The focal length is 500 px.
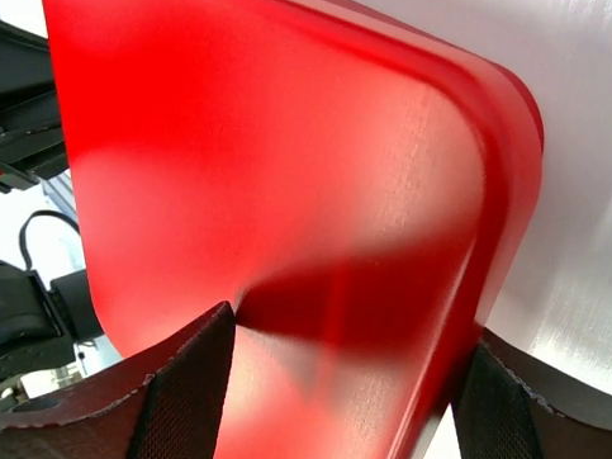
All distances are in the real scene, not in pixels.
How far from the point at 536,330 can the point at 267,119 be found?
101 millimetres

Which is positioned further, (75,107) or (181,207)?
(75,107)

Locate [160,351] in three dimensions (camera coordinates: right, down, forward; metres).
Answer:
(-0.031, 0.026, 0.109)

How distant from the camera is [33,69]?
24.5cm

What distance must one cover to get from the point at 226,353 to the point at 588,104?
113 mm

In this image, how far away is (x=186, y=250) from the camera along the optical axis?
159 mm

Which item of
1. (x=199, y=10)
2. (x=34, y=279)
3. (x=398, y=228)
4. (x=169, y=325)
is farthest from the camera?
(x=34, y=279)

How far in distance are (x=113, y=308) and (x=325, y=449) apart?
135 mm

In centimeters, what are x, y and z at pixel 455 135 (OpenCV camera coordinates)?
(2.5, -1.6, 8.1)

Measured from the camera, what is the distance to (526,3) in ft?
0.395

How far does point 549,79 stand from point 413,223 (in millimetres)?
62

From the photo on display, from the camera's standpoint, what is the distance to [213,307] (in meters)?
0.142

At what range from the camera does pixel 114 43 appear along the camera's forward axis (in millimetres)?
157

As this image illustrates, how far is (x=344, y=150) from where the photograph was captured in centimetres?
10.0

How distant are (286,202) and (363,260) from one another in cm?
2.5

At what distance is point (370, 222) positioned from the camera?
0.100 m

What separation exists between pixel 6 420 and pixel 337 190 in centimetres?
6.8

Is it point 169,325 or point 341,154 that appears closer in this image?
point 341,154

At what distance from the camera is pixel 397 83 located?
87 millimetres

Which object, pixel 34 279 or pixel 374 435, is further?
pixel 34 279

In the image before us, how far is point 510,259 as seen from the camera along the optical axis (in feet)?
0.310

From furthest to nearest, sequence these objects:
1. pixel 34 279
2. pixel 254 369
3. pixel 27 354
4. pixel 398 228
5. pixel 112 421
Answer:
pixel 34 279, pixel 27 354, pixel 254 369, pixel 398 228, pixel 112 421

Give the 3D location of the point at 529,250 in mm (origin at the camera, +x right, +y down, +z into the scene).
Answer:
(65, 6, 139)
